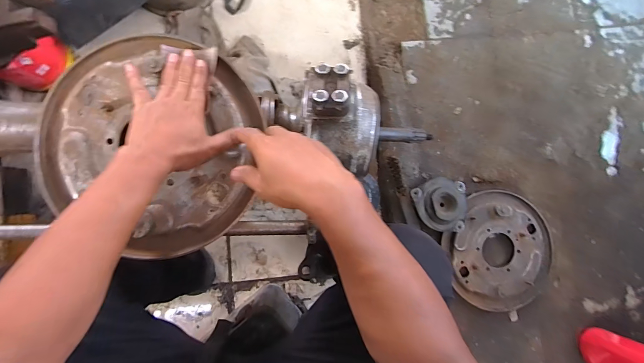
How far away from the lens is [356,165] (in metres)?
0.46

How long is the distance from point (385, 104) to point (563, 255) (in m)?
0.62

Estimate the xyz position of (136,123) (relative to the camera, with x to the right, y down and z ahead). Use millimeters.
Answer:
(-226, -70, 379)

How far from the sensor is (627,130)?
0.88m

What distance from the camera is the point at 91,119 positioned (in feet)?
1.39

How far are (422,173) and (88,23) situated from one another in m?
0.85

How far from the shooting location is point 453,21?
0.85 meters

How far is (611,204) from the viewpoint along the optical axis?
861 mm

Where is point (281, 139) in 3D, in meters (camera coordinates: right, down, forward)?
(-0.040, -0.041, 0.305)

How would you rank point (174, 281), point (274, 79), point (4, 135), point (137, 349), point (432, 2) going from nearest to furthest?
point (137, 349) → point (4, 135) → point (174, 281) → point (274, 79) → point (432, 2)

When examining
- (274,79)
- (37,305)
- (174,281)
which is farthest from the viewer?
(274,79)

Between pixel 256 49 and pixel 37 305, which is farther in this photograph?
pixel 256 49

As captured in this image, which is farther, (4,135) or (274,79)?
(274,79)

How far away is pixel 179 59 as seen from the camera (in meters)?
0.42

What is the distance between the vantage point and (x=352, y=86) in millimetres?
458

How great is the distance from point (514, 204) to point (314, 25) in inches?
27.99

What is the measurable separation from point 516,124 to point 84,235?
37.48 inches

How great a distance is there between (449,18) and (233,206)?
0.79 metres

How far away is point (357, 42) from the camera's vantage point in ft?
2.74

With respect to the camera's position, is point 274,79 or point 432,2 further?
point 432,2

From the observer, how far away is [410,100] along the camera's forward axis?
2.704 feet

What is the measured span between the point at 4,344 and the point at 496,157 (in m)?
0.96

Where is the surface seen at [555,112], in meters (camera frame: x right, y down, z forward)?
(0.645, -0.191, 0.857)
